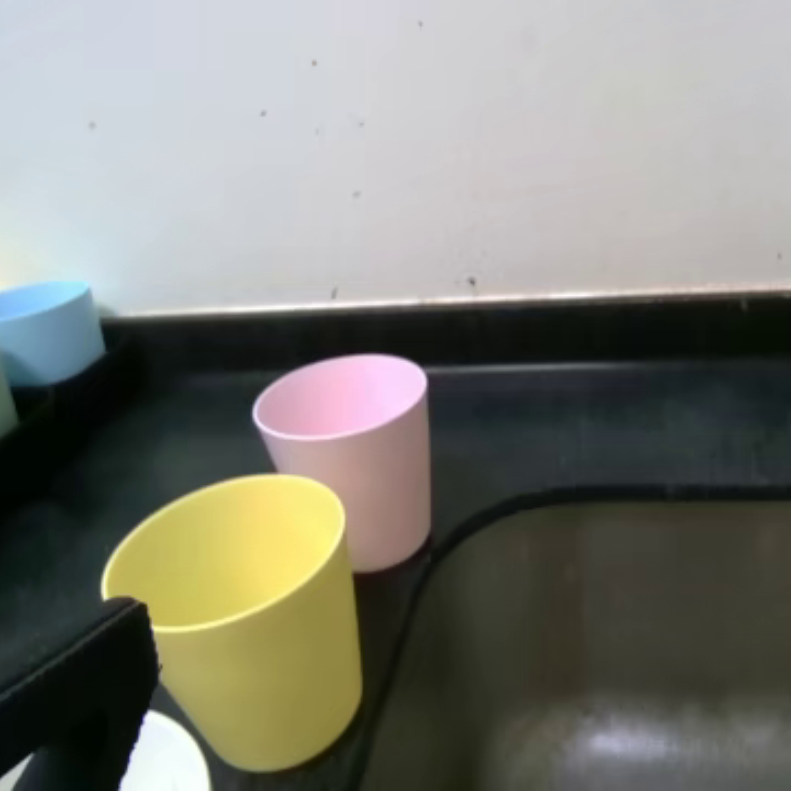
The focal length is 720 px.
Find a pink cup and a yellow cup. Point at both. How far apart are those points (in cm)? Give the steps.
Pink cup: pixel (341, 409), depth ≈ 35.2 cm
Yellow cup: pixel (234, 561), depth ≈ 26.9 cm
Difference across the image ≈ 6.0 cm
Depth difference = 35.2 - 26.9 = 8.3 cm
Straight-line distance = √(difference across the image² + depth difference²) = √(6.0² + 8.3²) = 10.2 cm
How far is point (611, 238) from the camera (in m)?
0.48
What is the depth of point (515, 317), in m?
0.49
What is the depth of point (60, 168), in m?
0.49
